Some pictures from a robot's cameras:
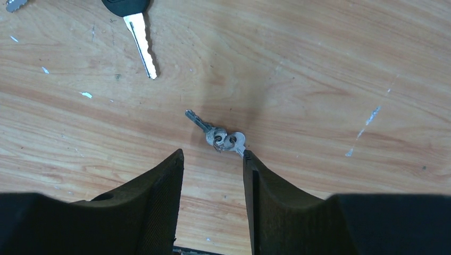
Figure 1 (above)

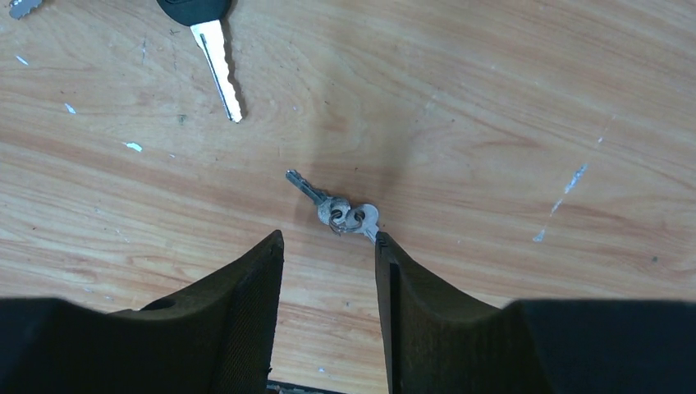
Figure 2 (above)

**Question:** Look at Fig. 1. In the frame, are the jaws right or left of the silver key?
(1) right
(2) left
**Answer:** (1) right

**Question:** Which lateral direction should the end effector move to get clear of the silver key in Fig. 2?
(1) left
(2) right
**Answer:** (2) right

